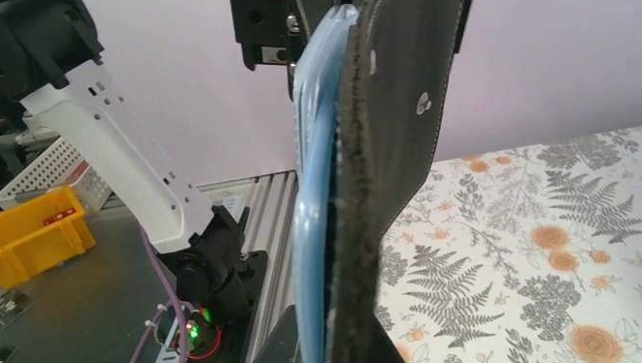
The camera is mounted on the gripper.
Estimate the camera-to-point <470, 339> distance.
43.1 centimetres
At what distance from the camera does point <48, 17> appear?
33.0 centimetres
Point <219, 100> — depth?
71.5 centimetres
